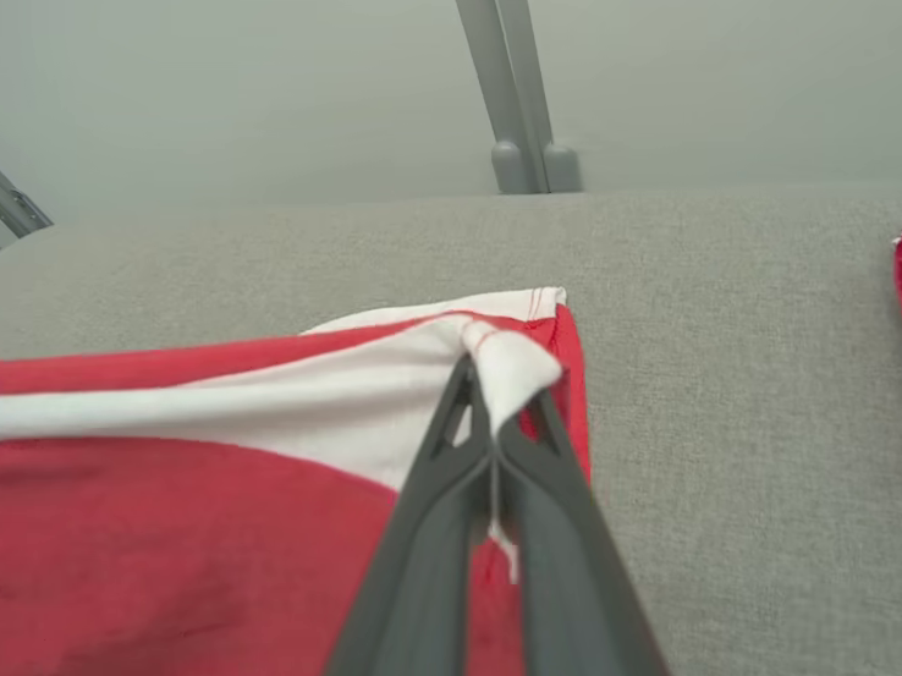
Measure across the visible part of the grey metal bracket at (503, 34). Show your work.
Real size: about 7.4 cm
Edges: (468, 44), (532, 27)
Size in the image = sqrt((532 - 468)^2 + (44 - 27)^2) = 66 px
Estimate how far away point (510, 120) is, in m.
0.72
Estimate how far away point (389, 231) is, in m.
0.45
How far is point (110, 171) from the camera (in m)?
1.03
